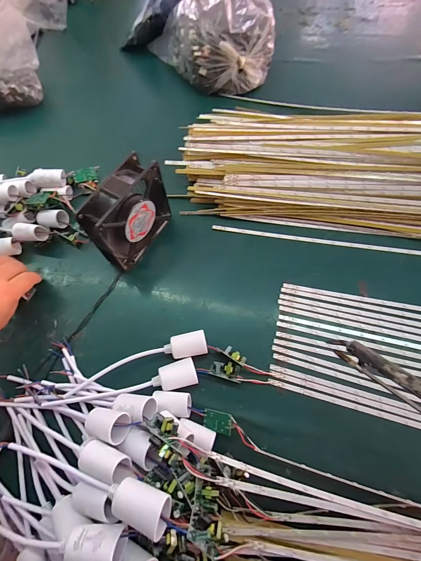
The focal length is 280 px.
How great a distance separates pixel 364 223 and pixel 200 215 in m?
0.24

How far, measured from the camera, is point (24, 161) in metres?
0.63

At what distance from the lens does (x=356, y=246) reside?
1.393 feet

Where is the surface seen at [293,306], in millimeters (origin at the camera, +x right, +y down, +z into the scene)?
(111, 35, 392)

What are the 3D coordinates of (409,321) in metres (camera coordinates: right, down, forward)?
(0.247, 0.051, 0.375)

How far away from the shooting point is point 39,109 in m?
0.63

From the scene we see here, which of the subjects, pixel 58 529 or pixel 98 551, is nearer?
pixel 98 551

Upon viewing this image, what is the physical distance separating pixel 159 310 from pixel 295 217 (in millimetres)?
246

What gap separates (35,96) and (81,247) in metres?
0.39

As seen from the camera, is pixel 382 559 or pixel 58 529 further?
pixel 382 559

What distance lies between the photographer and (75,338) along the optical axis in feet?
1.24

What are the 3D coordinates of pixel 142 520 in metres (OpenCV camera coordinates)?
(-0.054, 0.187, 0.218)

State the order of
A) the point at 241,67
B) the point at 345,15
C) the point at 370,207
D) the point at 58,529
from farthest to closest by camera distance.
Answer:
the point at 345,15, the point at 241,67, the point at 370,207, the point at 58,529

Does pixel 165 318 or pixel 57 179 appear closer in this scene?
pixel 165 318

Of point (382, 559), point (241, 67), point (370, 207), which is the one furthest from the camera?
point (241, 67)

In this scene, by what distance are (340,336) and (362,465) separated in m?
0.14

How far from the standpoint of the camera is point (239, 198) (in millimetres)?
441

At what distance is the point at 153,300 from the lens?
0.40 meters

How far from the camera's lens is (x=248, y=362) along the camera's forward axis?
358mm

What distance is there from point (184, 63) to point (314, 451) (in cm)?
68.5

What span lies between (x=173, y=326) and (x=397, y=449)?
28.2 centimetres

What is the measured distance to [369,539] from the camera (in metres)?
0.28

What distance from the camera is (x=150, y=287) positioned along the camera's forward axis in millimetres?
409
